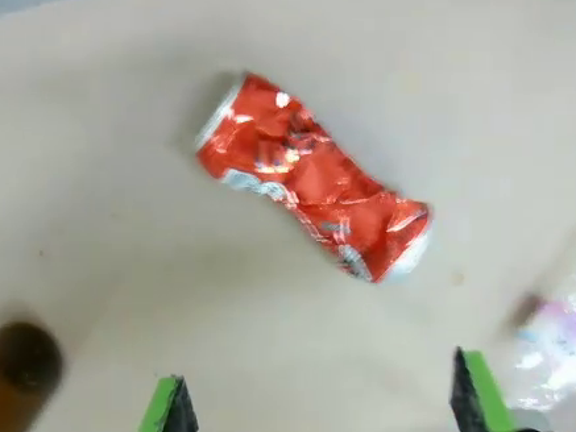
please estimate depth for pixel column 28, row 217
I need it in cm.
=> 25.0 centimetres.
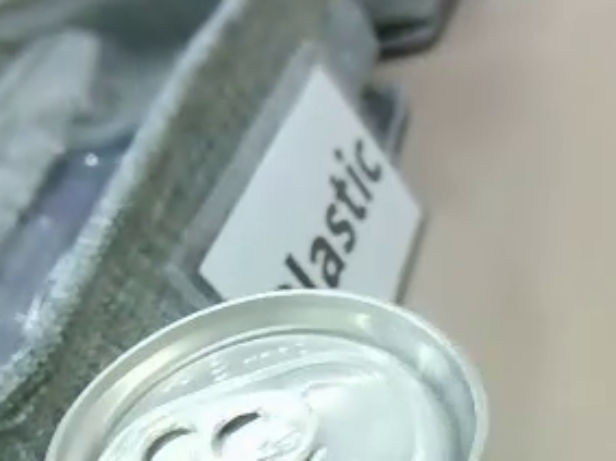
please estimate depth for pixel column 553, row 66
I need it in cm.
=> 38.2 centimetres.
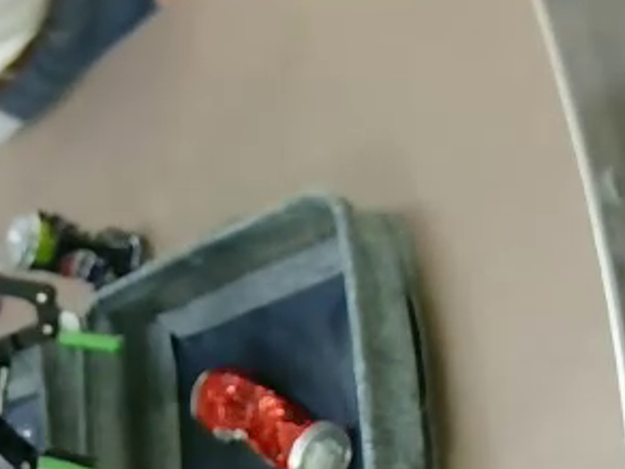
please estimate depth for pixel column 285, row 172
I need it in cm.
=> 64.5 centimetres.
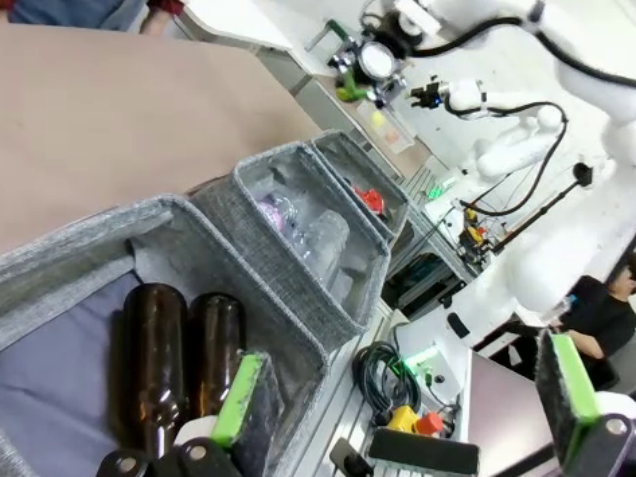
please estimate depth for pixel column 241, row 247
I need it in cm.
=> 47.4 centimetres.
